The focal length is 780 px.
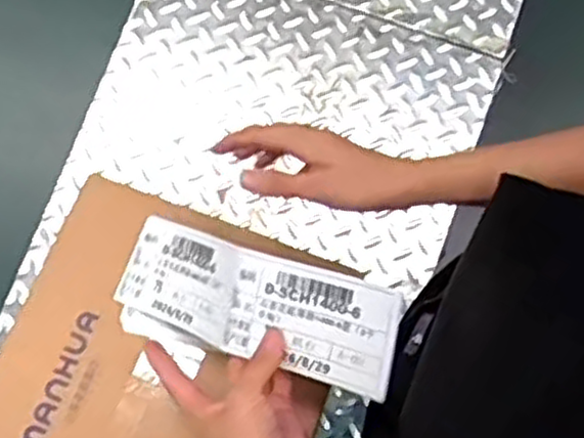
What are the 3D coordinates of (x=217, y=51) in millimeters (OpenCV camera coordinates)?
(-96, -214, 1000)

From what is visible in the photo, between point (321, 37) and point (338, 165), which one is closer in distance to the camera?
point (338, 165)

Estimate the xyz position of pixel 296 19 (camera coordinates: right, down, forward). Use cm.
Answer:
(0.5, -25.7, 100.8)

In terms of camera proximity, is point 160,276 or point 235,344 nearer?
point 235,344

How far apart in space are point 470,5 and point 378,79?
16.3cm

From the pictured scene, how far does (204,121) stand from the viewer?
996 mm

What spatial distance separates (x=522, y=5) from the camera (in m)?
1.009

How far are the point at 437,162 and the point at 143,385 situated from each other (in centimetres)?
29.0

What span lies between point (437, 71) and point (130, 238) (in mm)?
526

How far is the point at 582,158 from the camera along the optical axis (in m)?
0.491

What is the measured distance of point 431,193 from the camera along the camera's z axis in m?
0.537

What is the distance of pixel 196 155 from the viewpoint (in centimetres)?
98.9

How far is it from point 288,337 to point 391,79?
55.2 cm

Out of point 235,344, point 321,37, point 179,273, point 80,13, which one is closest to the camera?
point 235,344

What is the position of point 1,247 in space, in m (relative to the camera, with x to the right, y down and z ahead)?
(-0.533, 0.052, 1.443)

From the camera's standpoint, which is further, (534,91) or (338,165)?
(534,91)

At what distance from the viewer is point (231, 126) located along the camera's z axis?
1.002 m

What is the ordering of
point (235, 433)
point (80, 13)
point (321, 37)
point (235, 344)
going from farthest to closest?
point (80, 13), point (321, 37), point (235, 344), point (235, 433)

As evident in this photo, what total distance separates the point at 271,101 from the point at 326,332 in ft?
1.718

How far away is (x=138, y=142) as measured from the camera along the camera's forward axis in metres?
0.994

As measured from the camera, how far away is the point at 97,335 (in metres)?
0.640

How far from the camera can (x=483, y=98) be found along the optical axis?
1.013 m

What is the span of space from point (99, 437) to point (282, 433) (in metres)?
0.188
